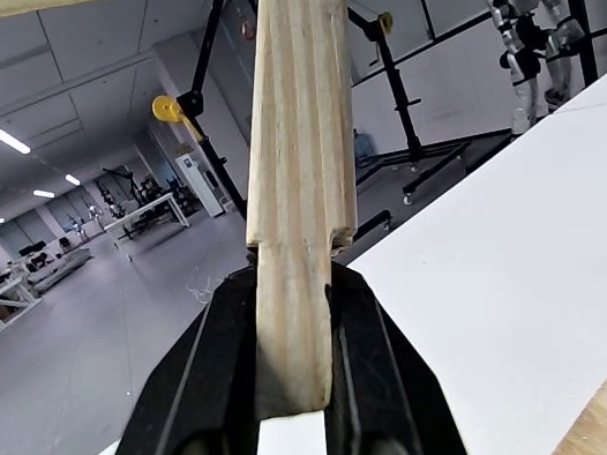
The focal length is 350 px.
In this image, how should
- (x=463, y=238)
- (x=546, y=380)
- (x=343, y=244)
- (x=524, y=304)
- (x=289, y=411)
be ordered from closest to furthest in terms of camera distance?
(x=289, y=411)
(x=343, y=244)
(x=546, y=380)
(x=524, y=304)
(x=463, y=238)

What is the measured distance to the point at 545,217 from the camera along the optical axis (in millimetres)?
456

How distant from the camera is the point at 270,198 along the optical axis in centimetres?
8.1

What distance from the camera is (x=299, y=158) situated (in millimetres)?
87

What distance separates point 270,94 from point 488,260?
0.414 metres

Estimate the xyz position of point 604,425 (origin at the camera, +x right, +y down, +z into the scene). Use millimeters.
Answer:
(174, 115, 197)

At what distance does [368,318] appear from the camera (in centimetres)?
6.7

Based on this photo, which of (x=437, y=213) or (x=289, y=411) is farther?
(x=437, y=213)

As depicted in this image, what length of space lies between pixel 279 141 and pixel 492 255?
42.4 centimetres

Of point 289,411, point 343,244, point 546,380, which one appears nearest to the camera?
point 289,411

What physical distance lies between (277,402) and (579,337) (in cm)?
32.3

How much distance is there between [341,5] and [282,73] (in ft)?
0.098

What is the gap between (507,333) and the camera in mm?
320

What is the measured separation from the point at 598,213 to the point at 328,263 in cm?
48.4

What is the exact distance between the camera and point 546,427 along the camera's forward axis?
0.235m

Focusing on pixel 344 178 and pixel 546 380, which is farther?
pixel 546 380

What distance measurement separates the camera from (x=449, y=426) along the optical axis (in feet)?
0.171

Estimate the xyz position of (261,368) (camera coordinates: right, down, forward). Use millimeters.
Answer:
(-8, 27, 65)

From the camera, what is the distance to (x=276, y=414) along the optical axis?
6.3 cm

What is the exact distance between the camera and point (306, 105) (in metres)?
0.093

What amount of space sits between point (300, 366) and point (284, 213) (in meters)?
0.033

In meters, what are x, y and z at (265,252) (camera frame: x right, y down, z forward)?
(-0.008, 0.005, 0.075)

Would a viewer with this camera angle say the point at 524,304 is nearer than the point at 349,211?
No
